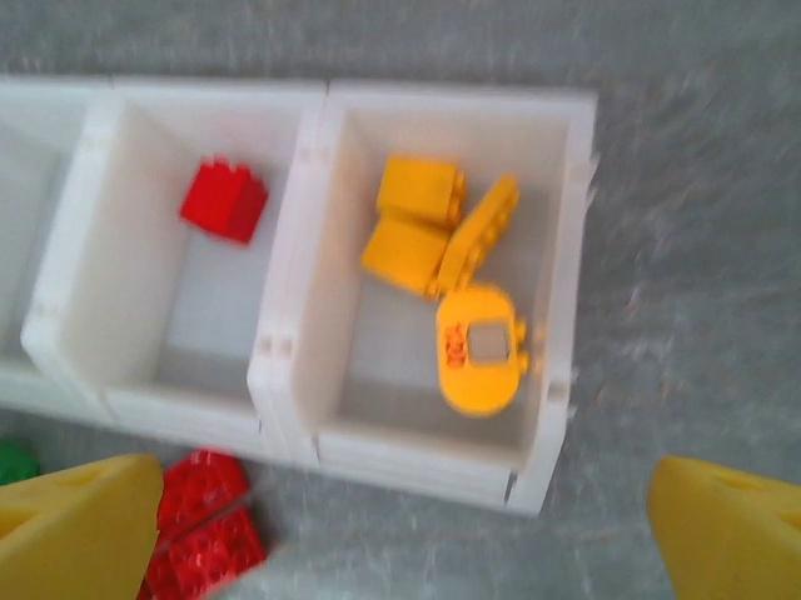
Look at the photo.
I need to line up with the orange-yellow legos. How far sideways?
=> Right: 13 mm.
How far past the fingertips, in the pointing direction, is the orange-yellow legos?
(a) 120 mm
(b) 171 mm
(c) 245 mm
(d) 350 mm
=> b
